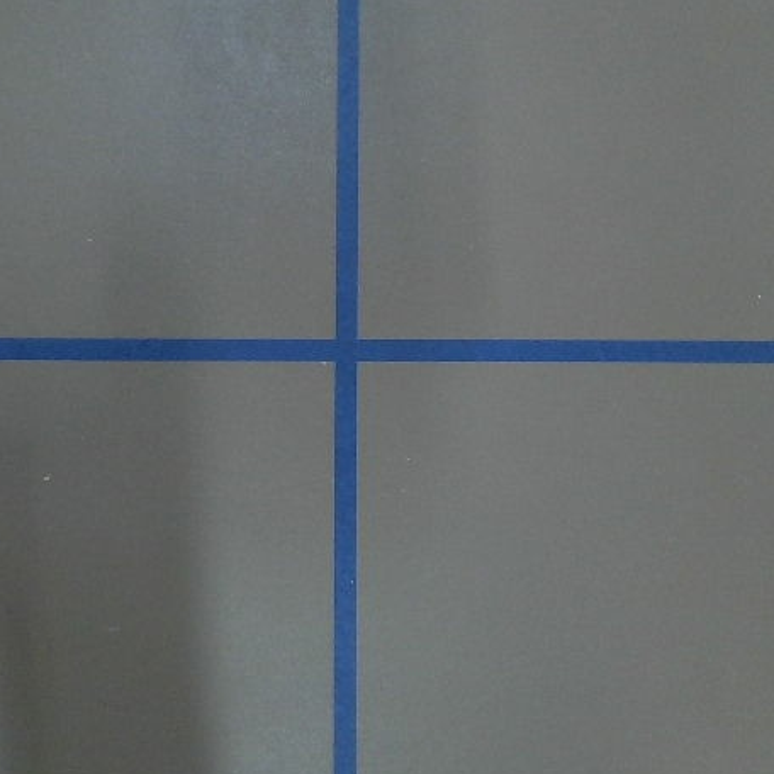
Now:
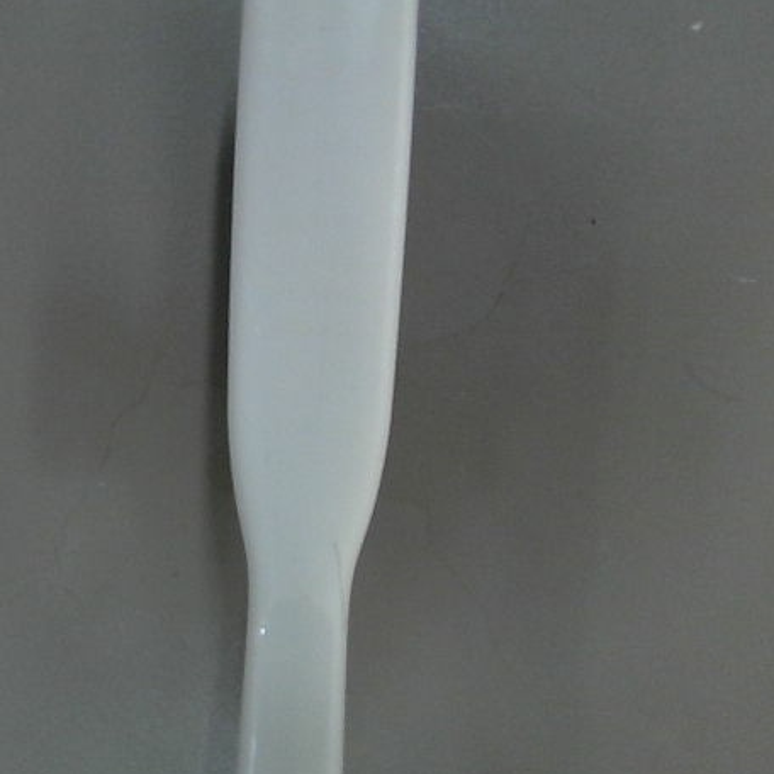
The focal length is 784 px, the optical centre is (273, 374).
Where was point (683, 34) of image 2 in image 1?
[45, 481]
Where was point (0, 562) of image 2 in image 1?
out of view
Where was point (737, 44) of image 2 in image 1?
[81, 481]
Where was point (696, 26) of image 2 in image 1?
[52, 475]
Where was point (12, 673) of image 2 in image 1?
out of view
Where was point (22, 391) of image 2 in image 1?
out of view
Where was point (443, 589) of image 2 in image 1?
out of view
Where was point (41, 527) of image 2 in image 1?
out of view
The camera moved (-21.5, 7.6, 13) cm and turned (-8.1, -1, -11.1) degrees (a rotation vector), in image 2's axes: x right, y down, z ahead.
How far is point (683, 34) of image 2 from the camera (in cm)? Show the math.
Same point in image 1: (45, 481)
Lens distortion: small
With the camera's turn undone = (45, 481) rotated by (8.1, 1, 11.1) degrees = (55, 326)
Parallax in x = 55 - 683 = -628 px
Pixels from centre = 55 - 273 = -218 px
Depth = (focal length * move right - pixels from centre * move ahead) / parallax = (784 * (-21.5) - (-218) * 13) / (-628) = (-16856 - (-2834)) / (-628) = -14022 / (-628) = 22.3 cm
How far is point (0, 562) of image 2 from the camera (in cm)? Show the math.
Same point in image 1: out of view, so can't triangulate
Depth ≈ 24.5 cm
